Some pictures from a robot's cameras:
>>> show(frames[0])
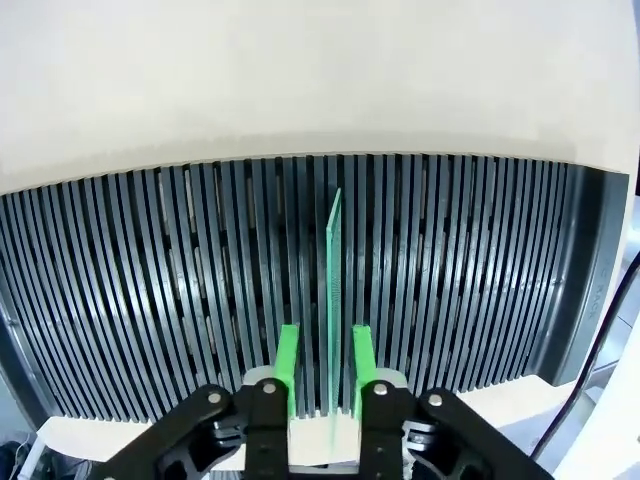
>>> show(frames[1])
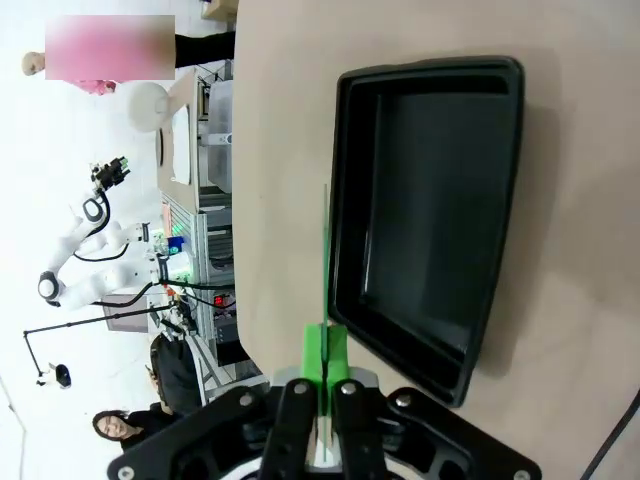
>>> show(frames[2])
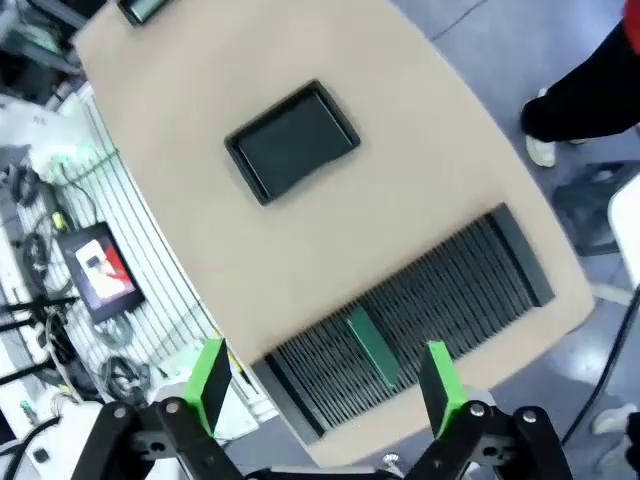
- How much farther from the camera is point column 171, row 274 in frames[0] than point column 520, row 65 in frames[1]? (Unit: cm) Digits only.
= 6.5
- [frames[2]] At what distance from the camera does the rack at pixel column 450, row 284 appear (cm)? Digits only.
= 53.3
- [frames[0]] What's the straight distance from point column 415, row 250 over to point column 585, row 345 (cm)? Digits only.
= 18.0
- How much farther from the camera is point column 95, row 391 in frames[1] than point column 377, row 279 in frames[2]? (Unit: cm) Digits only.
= 196.2
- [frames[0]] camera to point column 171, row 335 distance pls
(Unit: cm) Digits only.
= 20.4
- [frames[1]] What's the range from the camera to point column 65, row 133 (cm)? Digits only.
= 213.9
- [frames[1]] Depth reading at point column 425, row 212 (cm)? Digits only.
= 22.4
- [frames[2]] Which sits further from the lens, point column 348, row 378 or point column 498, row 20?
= point column 498, row 20
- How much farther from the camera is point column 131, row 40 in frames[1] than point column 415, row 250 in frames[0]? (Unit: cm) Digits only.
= 145.6
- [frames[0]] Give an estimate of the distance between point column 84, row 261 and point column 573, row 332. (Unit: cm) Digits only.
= 34.4
